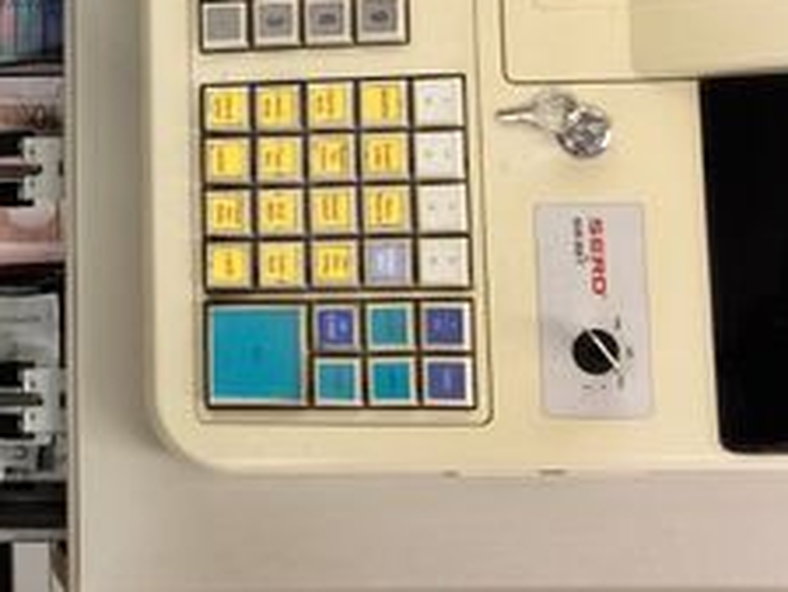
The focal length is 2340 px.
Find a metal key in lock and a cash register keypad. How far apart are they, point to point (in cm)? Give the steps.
Metal key in lock: at (565, 120), depth ≈ 75.9 cm
Cash register keypad: at (337, 243), depth ≈ 76.5 cm
Offset in the image plane ≈ 8.3 cm
Depth offset = 76.5 − 75.9 = 0.6 cm
Distance = √(offset in the image plane² + depth offset²) = √(8.3² + 0.6²) = 8.3 cm
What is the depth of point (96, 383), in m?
0.833
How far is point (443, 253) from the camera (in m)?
0.762
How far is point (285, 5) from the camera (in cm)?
77.3
